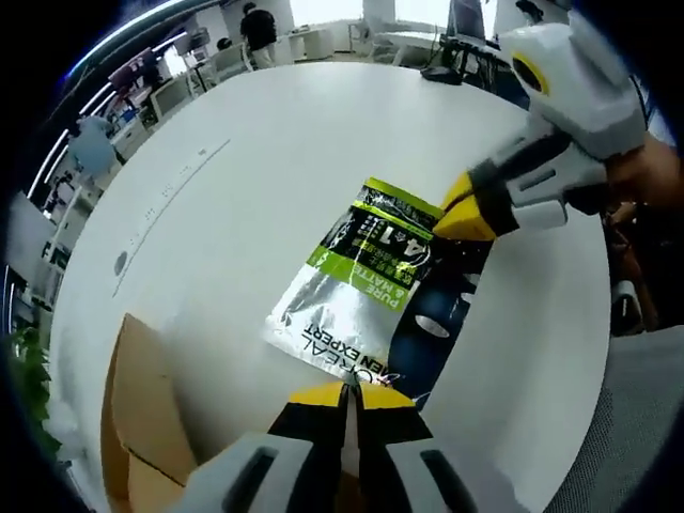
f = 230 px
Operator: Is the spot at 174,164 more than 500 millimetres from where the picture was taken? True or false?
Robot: false
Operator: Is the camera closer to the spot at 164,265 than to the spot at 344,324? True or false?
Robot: false
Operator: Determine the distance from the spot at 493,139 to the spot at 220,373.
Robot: 406 millimetres
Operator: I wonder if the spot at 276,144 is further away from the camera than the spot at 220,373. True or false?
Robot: true
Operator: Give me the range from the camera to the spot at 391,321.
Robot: 145 millimetres
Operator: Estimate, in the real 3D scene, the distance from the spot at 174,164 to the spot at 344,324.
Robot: 404 millimetres
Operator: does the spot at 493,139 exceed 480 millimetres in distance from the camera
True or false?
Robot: false
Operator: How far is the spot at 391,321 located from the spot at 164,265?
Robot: 237 millimetres
